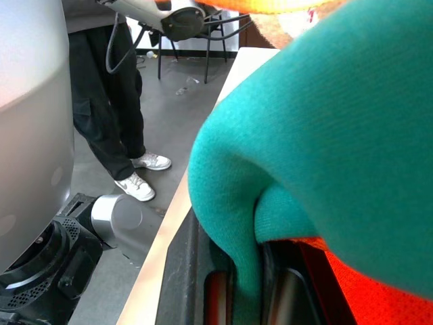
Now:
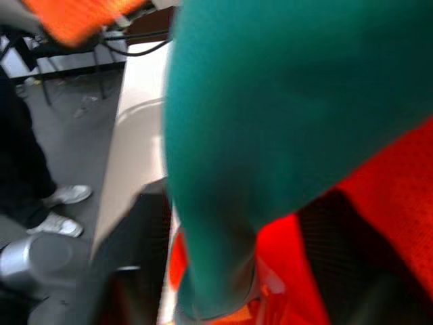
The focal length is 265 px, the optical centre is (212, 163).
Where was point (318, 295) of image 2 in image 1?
on the gripper
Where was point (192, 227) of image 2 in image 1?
moved
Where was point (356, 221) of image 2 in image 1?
on the gripper
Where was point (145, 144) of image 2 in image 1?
hidden
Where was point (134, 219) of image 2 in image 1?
on the gripper
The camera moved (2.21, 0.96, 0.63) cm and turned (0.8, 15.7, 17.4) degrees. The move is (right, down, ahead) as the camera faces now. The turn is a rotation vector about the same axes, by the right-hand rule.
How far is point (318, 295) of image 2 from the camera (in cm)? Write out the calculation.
Same point in image 1: it moves with the camera, so can't triangulate
Depth by eye ≈ 7.2 cm
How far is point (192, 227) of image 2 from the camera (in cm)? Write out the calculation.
Same point in image 1: it moved, so can't triangulate
Depth by eye ≈ 7.3 cm
